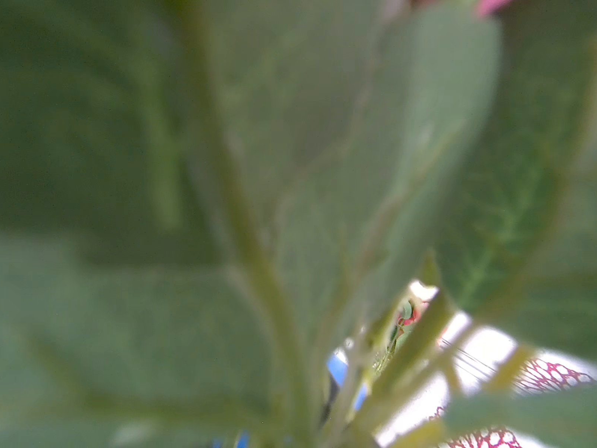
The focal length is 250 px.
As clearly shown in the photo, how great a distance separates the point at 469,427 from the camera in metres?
0.070

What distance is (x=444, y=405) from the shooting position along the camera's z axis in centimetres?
7.9

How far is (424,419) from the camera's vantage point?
2.81 inches

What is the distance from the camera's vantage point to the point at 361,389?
0.271ft
